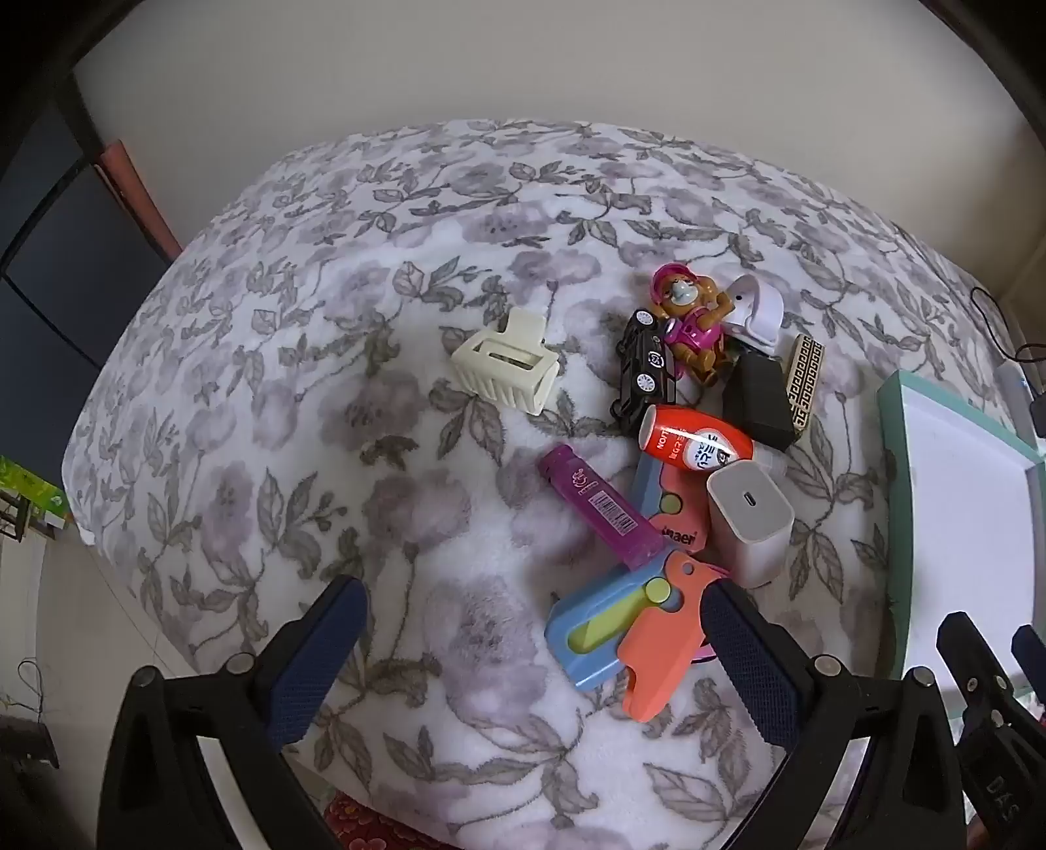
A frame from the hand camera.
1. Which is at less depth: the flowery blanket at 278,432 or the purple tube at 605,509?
The purple tube.
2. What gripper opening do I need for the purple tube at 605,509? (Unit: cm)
1.8 centimetres.
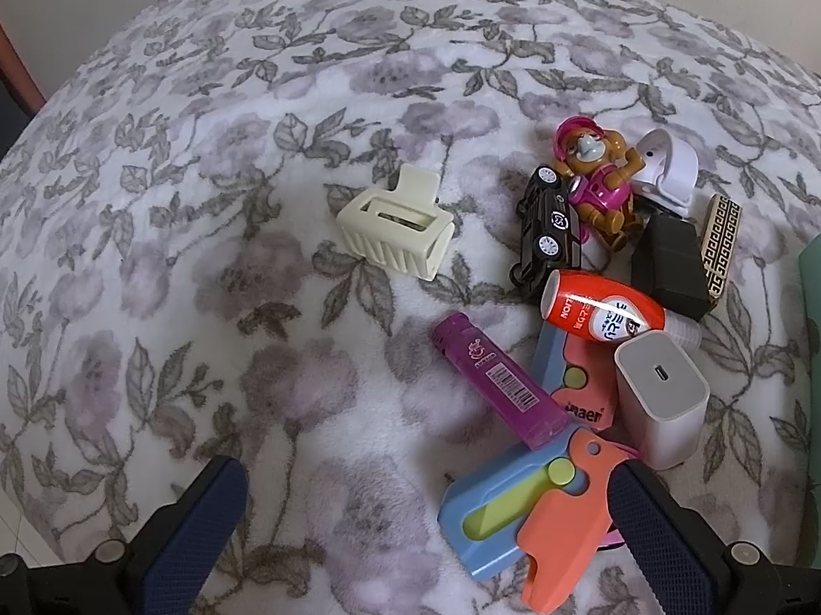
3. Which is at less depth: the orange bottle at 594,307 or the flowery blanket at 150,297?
The orange bottle.
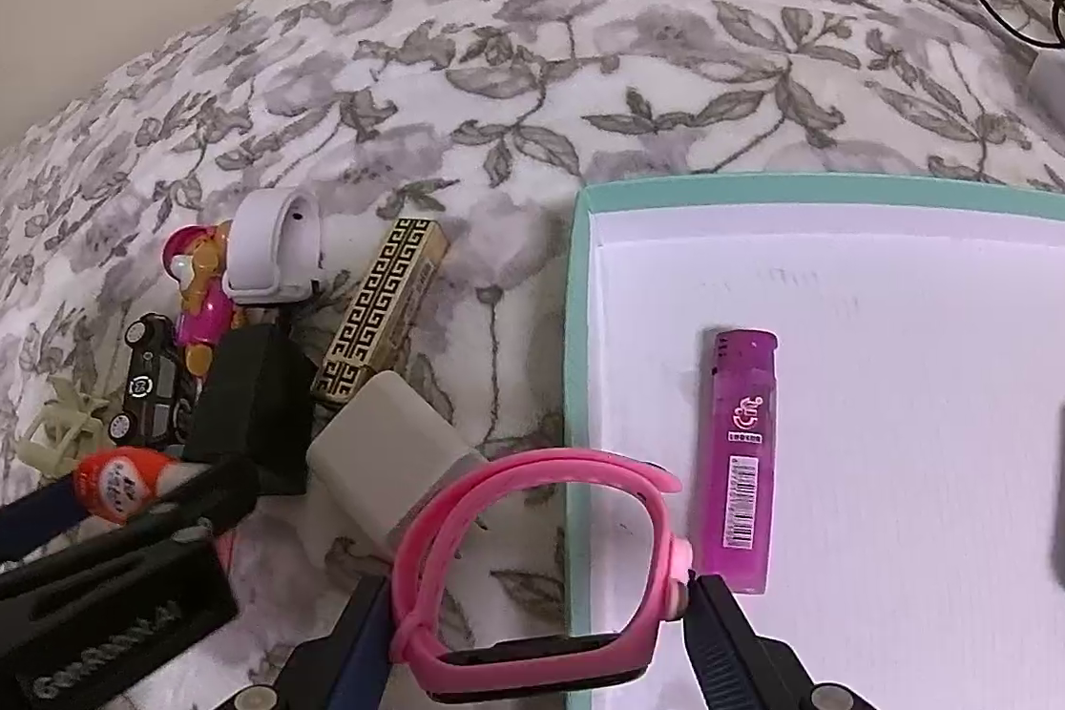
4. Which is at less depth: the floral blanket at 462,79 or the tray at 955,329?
The tray.
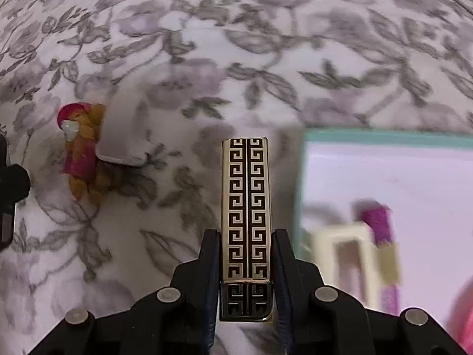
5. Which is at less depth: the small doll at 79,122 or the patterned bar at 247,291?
The patterned bar.
